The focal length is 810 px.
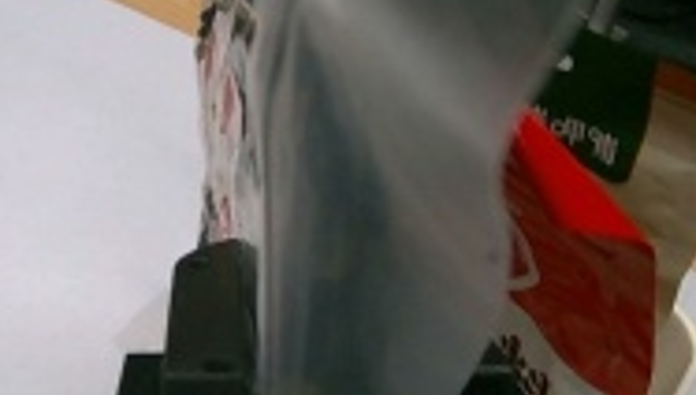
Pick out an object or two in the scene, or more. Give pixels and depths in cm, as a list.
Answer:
- dark green tag [593, 113]: 26.4 cm
- red packet [571, 266]: 18.8 cm

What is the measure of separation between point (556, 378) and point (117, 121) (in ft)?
1.088

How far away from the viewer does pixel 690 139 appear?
0.811 feet

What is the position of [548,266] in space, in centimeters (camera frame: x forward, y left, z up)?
(19.5, -4.5, -1.6)

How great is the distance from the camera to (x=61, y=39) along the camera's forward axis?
1.736 ft

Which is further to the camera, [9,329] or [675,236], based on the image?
[9,329]

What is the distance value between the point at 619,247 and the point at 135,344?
0.249m

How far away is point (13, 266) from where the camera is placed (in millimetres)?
382

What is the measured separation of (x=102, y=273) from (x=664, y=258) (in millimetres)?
249

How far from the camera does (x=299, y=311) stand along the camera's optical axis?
0.066m

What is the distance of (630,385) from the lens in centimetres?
19.9

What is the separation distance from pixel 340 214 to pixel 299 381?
1.6 cm

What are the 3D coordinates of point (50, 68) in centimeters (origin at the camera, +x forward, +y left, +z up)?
(50.3, 19.1, 8.3)

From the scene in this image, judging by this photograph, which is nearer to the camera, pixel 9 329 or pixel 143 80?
pixel 9 329

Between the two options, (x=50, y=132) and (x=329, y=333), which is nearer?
(x=329, y=333)

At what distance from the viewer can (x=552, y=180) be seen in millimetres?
160

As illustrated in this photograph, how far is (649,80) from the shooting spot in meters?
0.248

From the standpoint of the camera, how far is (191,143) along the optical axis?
0.469 meters
